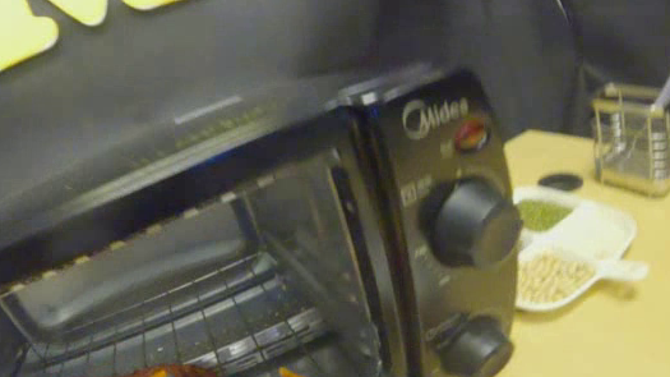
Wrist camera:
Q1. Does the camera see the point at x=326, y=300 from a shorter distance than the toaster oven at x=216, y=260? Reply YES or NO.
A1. YES

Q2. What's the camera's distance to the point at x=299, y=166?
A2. 11.9 centimeters

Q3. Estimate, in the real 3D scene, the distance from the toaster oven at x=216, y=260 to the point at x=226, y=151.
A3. 24.4 centimeters

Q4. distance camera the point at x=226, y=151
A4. 10.9 centimeters

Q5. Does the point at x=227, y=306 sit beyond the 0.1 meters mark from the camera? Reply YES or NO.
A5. YES

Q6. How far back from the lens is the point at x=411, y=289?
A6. 14.2 centimeters

